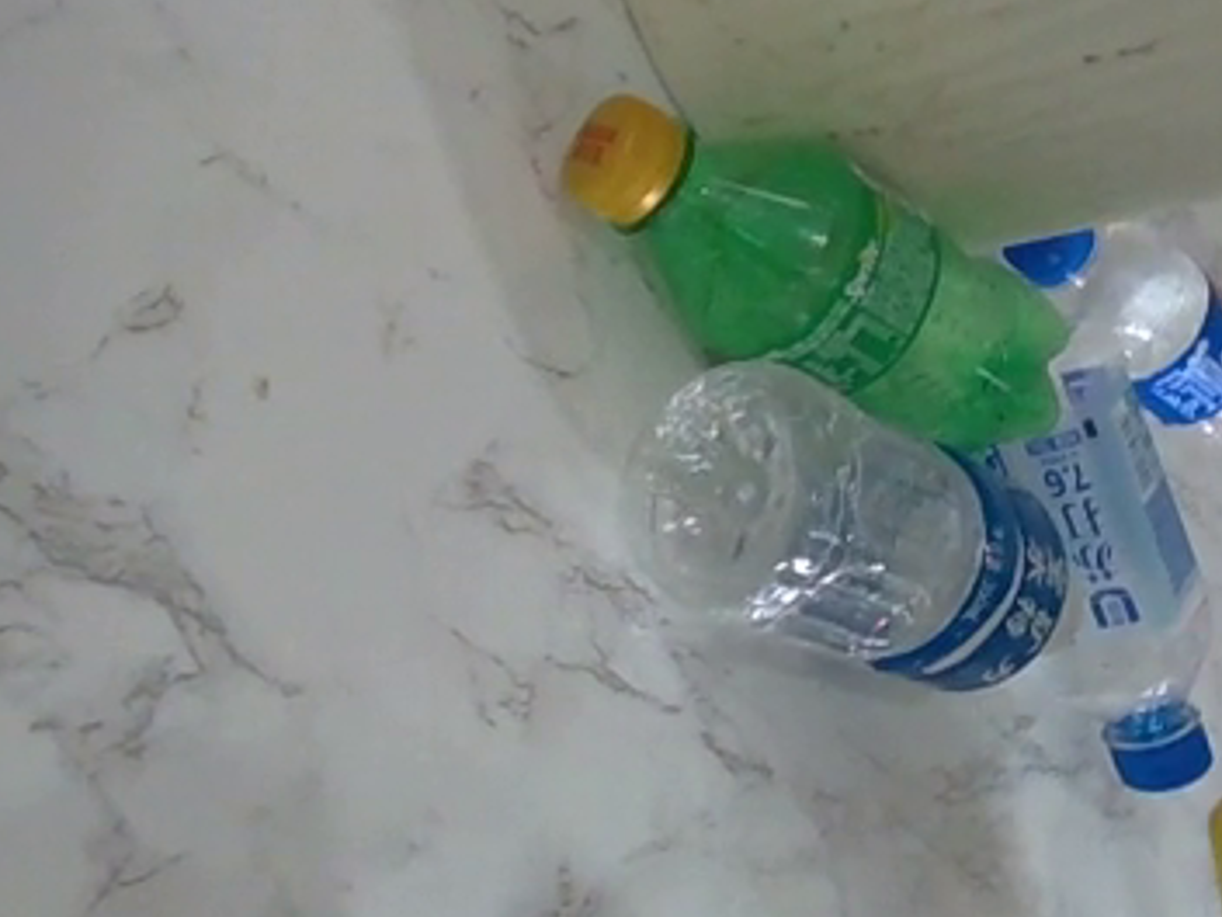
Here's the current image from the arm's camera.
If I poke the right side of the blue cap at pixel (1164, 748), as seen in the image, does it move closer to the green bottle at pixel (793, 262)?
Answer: Yes.
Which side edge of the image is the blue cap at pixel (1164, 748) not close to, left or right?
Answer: Left.
